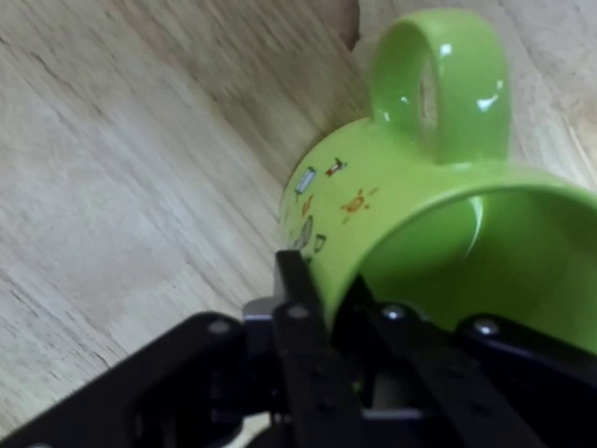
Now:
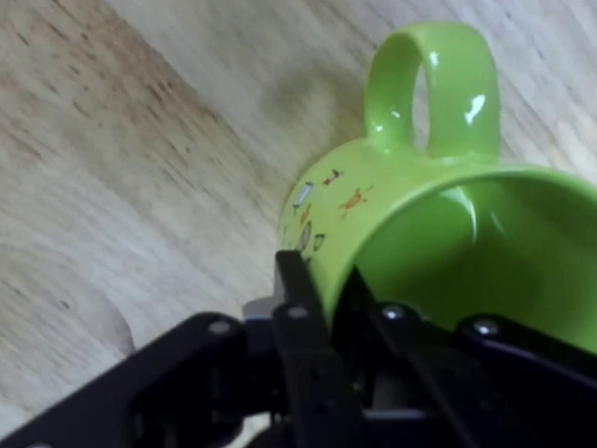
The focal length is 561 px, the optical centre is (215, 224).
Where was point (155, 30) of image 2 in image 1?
out of view
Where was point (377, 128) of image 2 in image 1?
moved
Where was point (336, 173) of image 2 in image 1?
moved
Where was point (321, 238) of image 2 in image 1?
moved
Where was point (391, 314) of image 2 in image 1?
on the gripper
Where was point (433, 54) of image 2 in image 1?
moved
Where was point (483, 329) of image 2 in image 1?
on the gripper
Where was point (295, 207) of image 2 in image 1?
moved
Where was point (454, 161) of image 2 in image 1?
moved
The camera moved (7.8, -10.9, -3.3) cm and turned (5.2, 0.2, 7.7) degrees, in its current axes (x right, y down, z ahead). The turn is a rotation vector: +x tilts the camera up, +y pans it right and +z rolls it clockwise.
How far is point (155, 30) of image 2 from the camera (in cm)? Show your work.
Same point in image 1: out of view, so can't triangulate
Depth ≈ 20.8 cm
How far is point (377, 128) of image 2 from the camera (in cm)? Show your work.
Same point in image 1: it moved, so can't triangulate
Depth ≈ 19.2 cm
